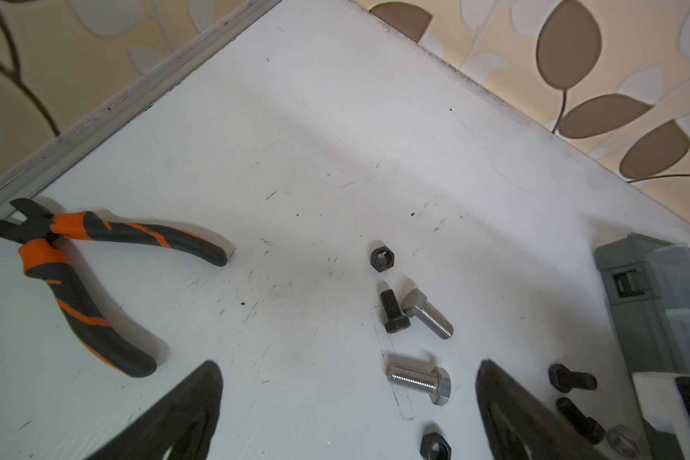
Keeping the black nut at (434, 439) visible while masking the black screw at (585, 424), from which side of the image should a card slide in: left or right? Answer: right
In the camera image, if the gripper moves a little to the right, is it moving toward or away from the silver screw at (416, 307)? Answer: toward
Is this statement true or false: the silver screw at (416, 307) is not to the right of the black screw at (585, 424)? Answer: true
